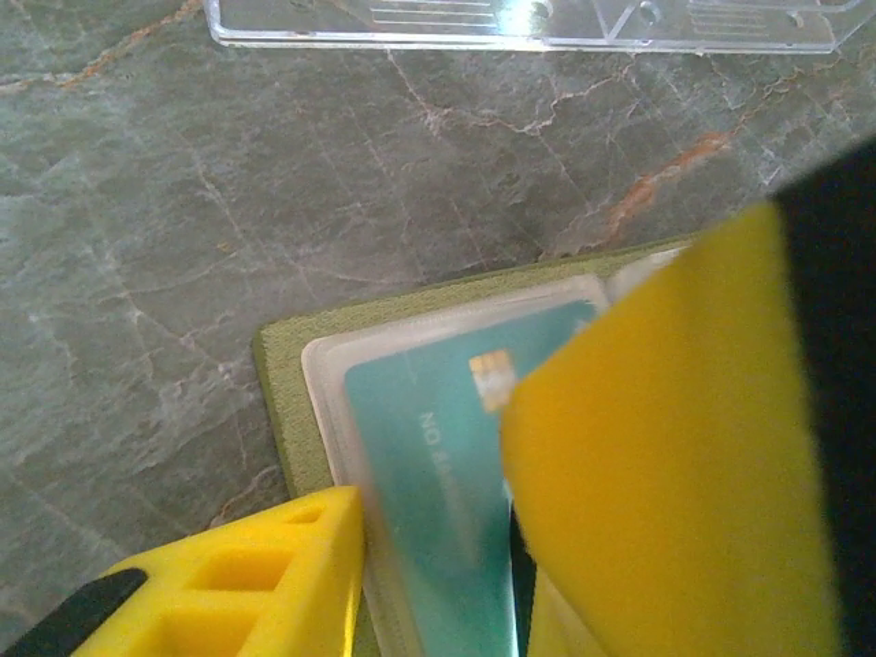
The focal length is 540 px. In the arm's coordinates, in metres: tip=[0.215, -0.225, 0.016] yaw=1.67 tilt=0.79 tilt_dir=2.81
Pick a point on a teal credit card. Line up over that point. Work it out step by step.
Teal credit card: at (427, 403)
Spot straight below the gripper: (438, 529)
Gap right in the picture: about -0.002 m
Gap up in the picture: about 0.021 m
Picture right, in the arm's axes = (cos(yaw), sin(yaw)) = (cos(1.67), sin(1.67)) = (-0.099, 0.995)
Picture up, in the arm's axes = (-sin(yaw), cos(yaw)) = (-0.995, -0.099)
Move = gap right * picture right + gap up * picture up = -0.002 * (-0.099, 0.995) + 0.021 * (-0.995, -0.099) = (-0.021, -0.004) m
New position = tip + move = (0.215, -0.225) + (-0.021, -0.004) = (0.194, -0.229) m
Length of the move = sqrt((-0.021)^2 + (-0.004)^2) = 0.021 m
Lined up to begin with (within 0.02 m)? 0.021 >= 0.02, so no
